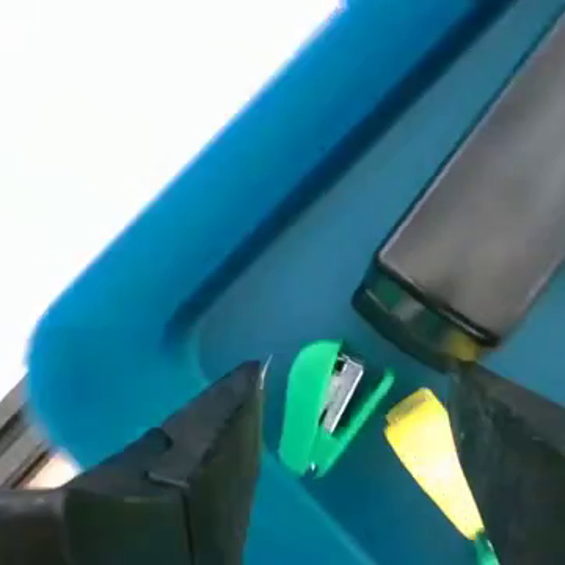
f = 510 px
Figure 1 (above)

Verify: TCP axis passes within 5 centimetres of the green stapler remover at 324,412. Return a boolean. True
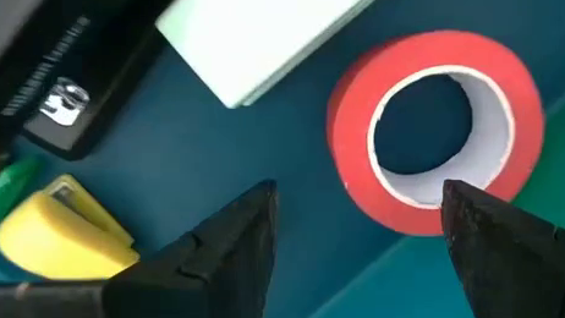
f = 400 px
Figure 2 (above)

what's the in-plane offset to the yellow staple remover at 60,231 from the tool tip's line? Left: 8.2 centimetres / down: 1.0 centimetres.
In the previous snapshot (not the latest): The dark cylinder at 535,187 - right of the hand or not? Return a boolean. True
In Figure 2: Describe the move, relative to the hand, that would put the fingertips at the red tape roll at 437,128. Right: 2.8 centimetres / up: 0.9 centimetres / forward: 2.5 centimetres.
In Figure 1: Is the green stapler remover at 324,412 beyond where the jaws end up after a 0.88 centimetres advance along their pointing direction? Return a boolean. True
